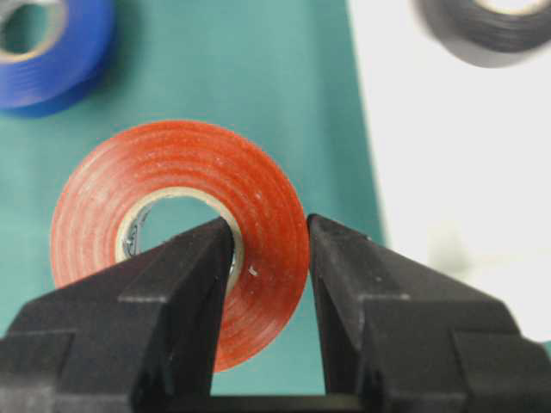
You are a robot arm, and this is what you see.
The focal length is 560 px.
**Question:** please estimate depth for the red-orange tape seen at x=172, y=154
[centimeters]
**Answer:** 14.8

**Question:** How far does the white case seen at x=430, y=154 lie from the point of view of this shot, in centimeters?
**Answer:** 24.8

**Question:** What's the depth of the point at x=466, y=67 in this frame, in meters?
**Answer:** 0.252

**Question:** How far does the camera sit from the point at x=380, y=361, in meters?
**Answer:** 0.081

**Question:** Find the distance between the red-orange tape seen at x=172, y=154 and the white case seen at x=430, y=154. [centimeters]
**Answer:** 13.9

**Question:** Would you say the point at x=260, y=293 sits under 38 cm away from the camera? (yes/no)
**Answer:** yes

